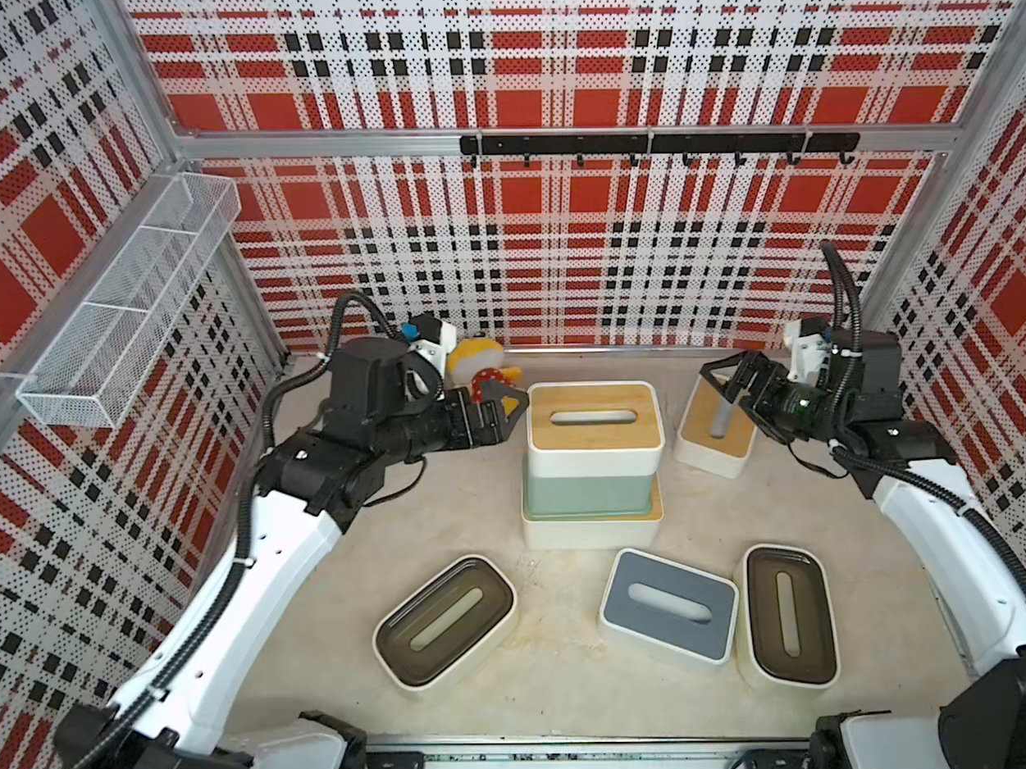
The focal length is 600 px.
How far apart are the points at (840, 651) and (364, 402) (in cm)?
69.2
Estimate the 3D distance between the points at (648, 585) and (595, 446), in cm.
23.9
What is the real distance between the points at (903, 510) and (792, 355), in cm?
24.0
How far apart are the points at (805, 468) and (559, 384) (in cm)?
33.9
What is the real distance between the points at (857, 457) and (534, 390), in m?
0.420
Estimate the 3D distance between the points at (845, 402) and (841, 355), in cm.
4.9
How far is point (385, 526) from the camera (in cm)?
98.6
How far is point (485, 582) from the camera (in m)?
0.862
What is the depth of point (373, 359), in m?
0.516
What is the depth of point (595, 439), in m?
0.789
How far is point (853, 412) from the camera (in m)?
0.597
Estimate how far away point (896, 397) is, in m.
0.599
